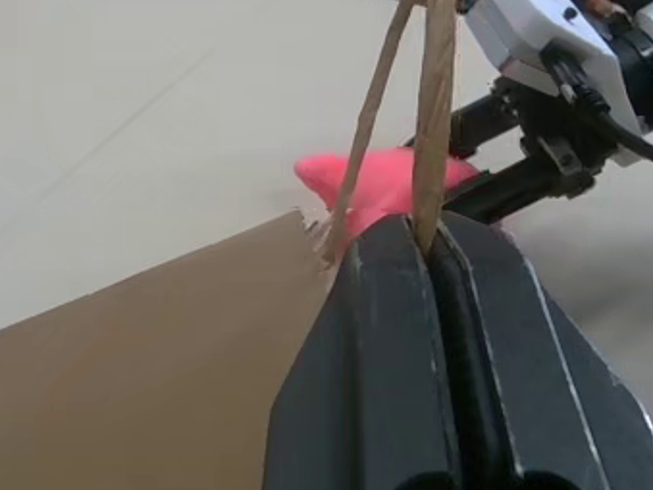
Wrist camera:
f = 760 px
For the log: distance between the surface at x=590, y=184 and the surface at x=380, y=309 in inches? Number only.
11.4
Does the surface at x=590, y=184 appear deeper in the image than the surface at x=380, y=309?
yep
Which sits closer to the camera, the surface at x=390, y=309 or the surface at x=79, y=190, in this frame?
surface at x=390, y=309
Is the distance from the camera to the surface at x=469, y=271 smaller than the distance from the camera to the surface at x=6, y=197?
yep
Depth reading at the surface at x=287, y=423 in inches? Number only.
2.6
The surface at x=469, y=271 is how far from the surface at x=6, y=197 in inches? Number only.
16.1
